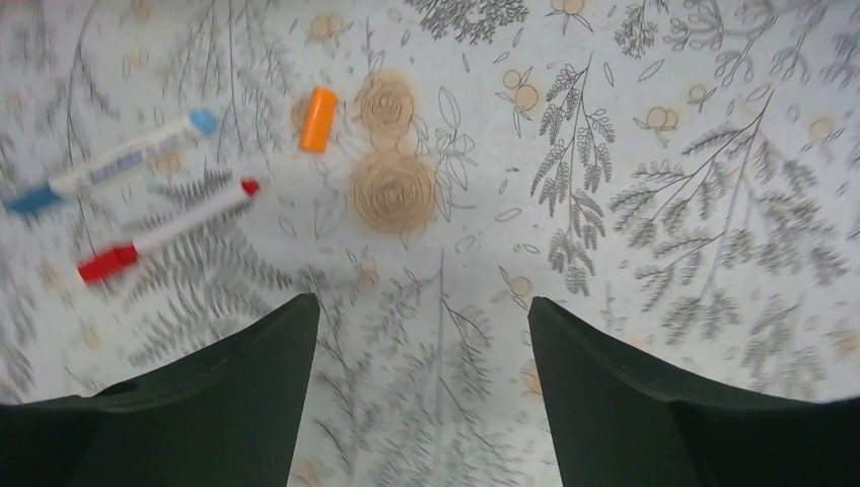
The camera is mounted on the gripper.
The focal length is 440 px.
> Pushing the red-ended pen located at (x=121, y=256) from its left side in the image, would it travel toward the edge or the middle of the photo? Format: JSON
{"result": "the middle"}
> Scanning the photo from top to bottom, do you reach the blue cap located at (x=201, y=117) after the red-ended pen located at (x=121, y=256)? Format: JSON
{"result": "no"}
> If a card slides sideways across the lens and the orange cap located at (x=324, y=100) is still visible after the blue-ended pen located at (x=112, y=166) is hidden, which side did the card come from, left or right? Format: JSON
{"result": "left"}
> From the viewpoint of someone standing in front of the camera but facing toward the lens, on which side, left or right, does the orange cap located at (x=324, y=100) sit relative to the blue-ended pen located at (x=112, y=166)? Format: JSON
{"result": "left"}
